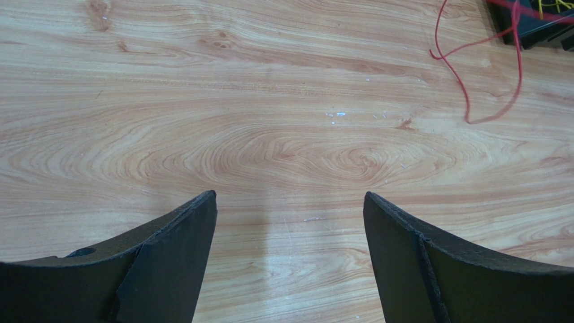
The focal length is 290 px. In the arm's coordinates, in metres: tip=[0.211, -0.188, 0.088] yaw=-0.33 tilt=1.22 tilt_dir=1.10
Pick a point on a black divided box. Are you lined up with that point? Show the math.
Black divided box: at (541, 32)
Spot straight below the gripper: (253, 219)
Gap right in the picture ≈ 0.355 m
Gap up in the picture ≈ 0.253 m
Picture right, in the arm's axes = (cos(yaw), sin(yaw)) = (cos(-0.33), sin(-0.33)) = (0.946, -0.324)
Picture up, in the arm's axes = (-sin(yaw), cos(yaw)) = (0.324, 0.946)
Move = gap right × picture right + gap up × picture up = 0.355 × (0.946, -0.324) + 0.253 × (0.324, 0.946) = (0.418, 0.124) m
New position = tip + move = (0.211, -0.188) + (0.418, 0.124) = (0.629, -0.064) m
Length of the move = √(0.418² + 0.124²) = 0.436 m
Lined up (within 0.02 m)? 0.436 ≥ 0.02, so no
